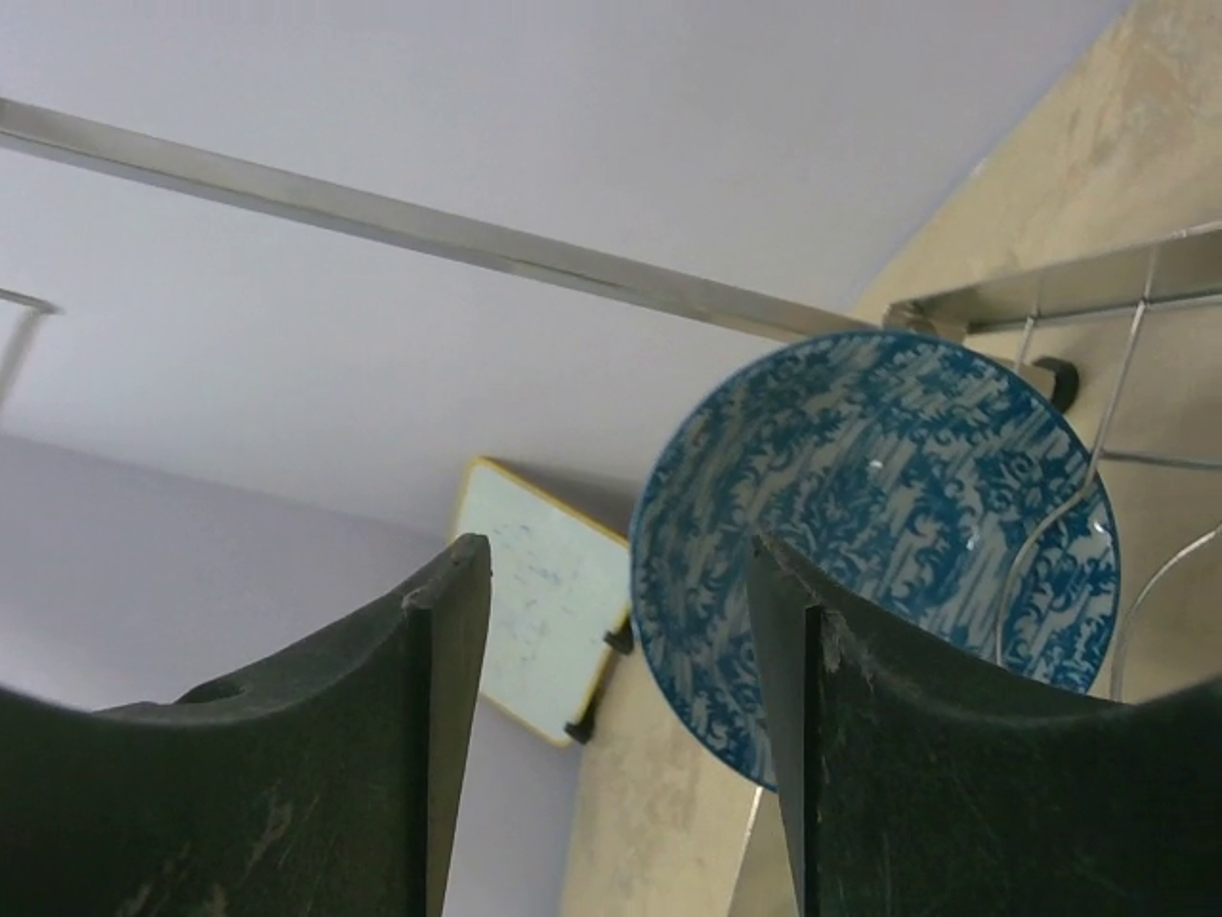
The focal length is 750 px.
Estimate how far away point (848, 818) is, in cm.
8.2
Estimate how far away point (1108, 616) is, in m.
0.177
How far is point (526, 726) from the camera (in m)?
0.888
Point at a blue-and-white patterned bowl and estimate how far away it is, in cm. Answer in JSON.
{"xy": [898, 516], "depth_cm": 22.4}
